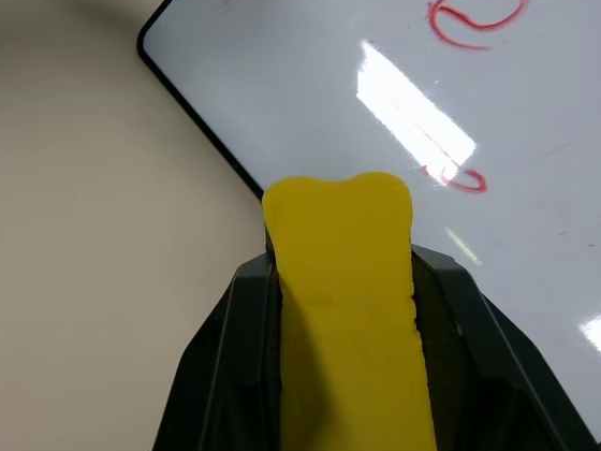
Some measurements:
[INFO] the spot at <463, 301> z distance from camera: 7.3 cm
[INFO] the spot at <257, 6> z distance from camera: 19.8 cm
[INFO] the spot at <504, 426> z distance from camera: 6.2 cm
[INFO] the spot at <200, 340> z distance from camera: 6.9 cm
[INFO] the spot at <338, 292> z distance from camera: 8.5 cm
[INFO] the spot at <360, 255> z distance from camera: 8.8 cm
